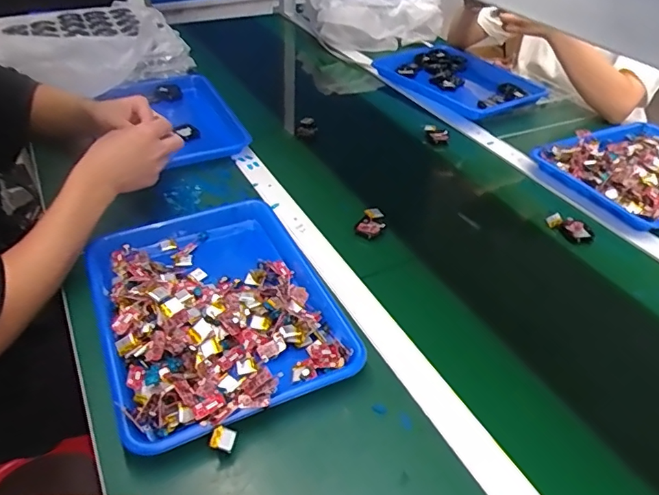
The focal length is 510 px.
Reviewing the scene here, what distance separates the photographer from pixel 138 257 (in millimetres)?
661

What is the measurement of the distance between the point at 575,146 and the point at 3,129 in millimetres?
963

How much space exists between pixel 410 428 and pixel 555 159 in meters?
0.573

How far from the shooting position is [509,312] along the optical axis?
1311 millimetres

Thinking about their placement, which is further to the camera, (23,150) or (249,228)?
(23,150)

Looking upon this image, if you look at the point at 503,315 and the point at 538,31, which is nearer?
the point at 538,31

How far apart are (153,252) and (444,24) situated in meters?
1.029

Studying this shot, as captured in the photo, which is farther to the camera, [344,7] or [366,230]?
[344,7]

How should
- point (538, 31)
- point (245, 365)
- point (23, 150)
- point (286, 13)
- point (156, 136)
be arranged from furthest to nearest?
point (286, 13) → point (538, 31) → point (23, 150) → point (156, 136) → point (245, 365)

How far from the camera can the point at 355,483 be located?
47.1 centimetres

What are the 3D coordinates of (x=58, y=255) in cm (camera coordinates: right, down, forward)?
(-32.0, 0.9, 60.4)

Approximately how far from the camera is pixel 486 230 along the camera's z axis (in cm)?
129.0

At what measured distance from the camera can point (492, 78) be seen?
1.155 metres

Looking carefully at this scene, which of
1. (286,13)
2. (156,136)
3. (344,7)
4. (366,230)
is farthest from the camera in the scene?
(286,13)

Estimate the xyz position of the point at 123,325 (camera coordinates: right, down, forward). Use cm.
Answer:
(-22.0, 8.3, 54.6)

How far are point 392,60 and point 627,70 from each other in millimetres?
472

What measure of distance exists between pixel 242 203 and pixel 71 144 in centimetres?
39.7

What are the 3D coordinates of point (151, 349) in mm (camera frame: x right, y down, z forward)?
(-183, 106, 527)

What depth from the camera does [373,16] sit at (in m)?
1.308

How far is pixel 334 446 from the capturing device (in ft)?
1.602

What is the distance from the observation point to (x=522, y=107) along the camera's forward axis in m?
1.029

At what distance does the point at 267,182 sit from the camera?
2.660 feet

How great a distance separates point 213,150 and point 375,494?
0.592 metres
